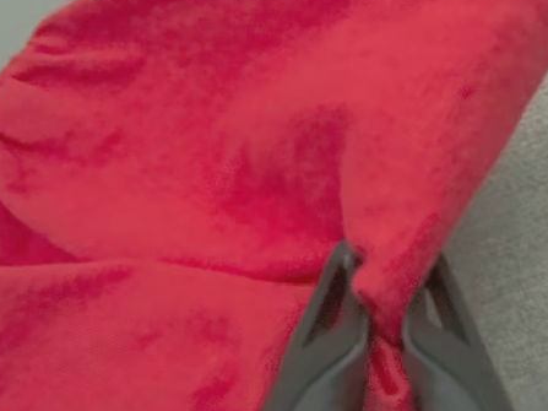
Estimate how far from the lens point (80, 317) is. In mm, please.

135 mm.

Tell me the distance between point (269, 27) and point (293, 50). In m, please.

0.008 m.

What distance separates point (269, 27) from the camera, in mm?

132 mm.

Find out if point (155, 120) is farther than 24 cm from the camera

No.

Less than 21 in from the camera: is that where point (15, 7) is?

Yes.

